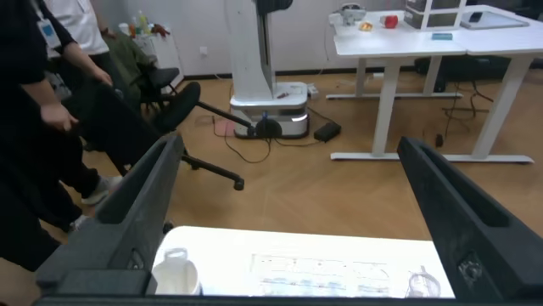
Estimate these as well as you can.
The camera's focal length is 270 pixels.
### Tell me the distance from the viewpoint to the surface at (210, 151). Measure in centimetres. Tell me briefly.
Seen from the camera, the surface at (210, 151) lies at a depth of 202.7 cm.

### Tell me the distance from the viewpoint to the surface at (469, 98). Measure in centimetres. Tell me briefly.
Seen from the camera, the surface at (469, 98) lies at a depth of 237.0 cm.

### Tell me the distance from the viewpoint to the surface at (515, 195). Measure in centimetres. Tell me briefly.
Seen from the camera, the surface at (515, 195) lies at a depth of 143.1 cm.

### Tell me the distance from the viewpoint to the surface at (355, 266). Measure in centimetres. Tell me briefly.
Seen from the camera, the surface at (355, 266) lies at a depth of 44.5 cm.

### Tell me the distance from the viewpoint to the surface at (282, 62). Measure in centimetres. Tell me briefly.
Seen from the camera, the surface at (282, 62) lies at a depth of 320.5 cm.

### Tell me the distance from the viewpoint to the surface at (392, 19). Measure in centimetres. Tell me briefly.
Seen from the camera, the surface at (392, 19) lies at a depth of 170.3 cm.

